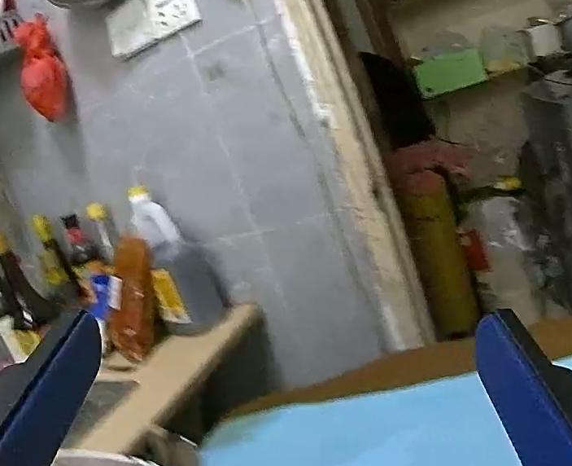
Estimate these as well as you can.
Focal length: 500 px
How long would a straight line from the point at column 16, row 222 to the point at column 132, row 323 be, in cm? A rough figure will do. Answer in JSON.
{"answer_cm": 46}
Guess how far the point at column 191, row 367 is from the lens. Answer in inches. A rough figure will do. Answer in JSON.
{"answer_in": 27}
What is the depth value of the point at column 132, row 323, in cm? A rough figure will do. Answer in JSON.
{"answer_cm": 77}
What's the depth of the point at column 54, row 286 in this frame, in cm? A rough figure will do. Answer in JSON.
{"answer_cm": 88}
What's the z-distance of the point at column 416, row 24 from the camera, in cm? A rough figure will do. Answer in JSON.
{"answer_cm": 183}
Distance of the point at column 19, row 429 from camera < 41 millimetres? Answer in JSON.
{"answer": false}
